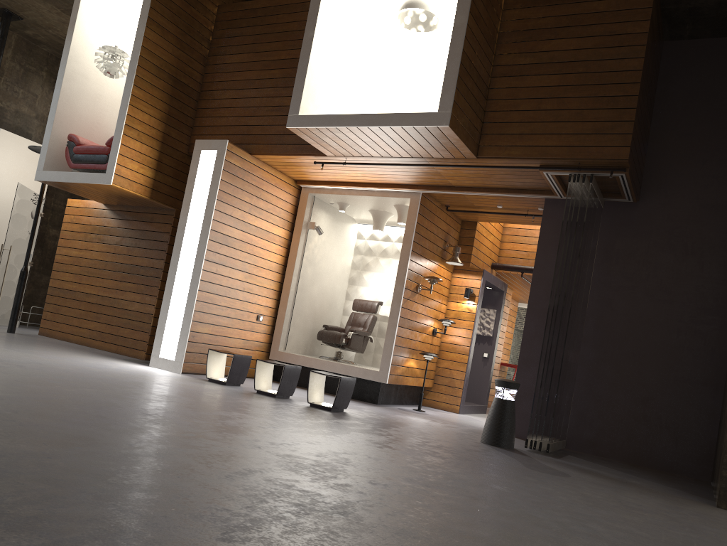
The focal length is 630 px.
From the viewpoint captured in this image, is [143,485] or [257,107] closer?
[143,485]

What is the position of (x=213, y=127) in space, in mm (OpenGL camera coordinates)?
(-2156, 2537, -9031)

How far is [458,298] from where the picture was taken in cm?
1010

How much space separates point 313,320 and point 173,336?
2.64m

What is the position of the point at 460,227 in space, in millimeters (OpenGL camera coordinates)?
(1580, 1247, -10249)

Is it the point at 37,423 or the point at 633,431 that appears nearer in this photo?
the point at 37,423

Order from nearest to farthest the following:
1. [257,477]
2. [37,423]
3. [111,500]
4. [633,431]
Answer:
[111,500]
[257,477]
[37,423]
[633,431]

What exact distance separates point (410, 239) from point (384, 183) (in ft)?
2.90

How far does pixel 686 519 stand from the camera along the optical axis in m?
4.26

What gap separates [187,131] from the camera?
9.14m

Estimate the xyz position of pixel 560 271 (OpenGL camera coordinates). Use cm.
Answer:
(210, 35, -670)

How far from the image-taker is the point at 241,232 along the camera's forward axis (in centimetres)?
868

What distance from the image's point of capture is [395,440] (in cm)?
550

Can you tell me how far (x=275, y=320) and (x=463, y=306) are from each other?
2.99m

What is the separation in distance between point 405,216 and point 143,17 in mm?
4439

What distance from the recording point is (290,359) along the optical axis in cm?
935

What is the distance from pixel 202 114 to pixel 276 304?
9.76 ft

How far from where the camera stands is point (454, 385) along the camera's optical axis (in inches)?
391

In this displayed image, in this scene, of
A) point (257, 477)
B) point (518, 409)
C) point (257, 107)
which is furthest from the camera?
point (257, 107)

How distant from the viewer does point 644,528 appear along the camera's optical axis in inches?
146

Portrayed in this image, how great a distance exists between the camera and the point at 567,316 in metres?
6.86

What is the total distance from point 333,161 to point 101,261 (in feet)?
13.6

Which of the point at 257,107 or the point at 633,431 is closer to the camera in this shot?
the point at 633,431
